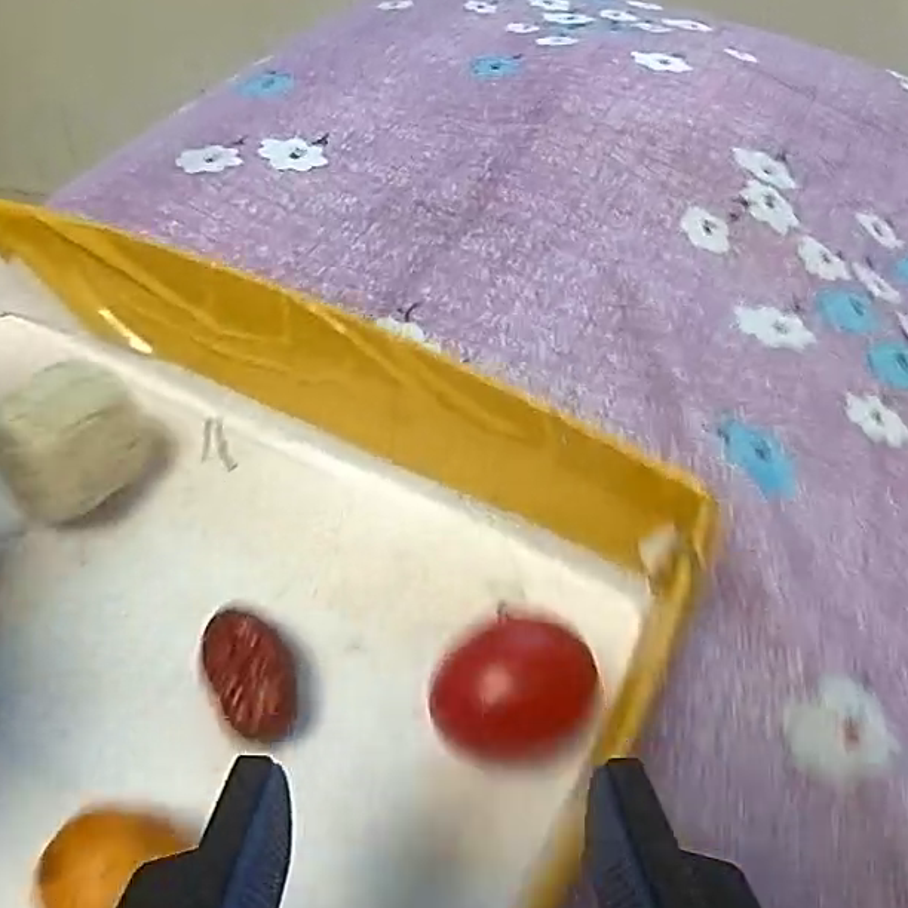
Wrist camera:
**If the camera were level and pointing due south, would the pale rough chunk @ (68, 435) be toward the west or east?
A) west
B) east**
B

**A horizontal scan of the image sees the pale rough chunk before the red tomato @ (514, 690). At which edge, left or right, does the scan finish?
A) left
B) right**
B

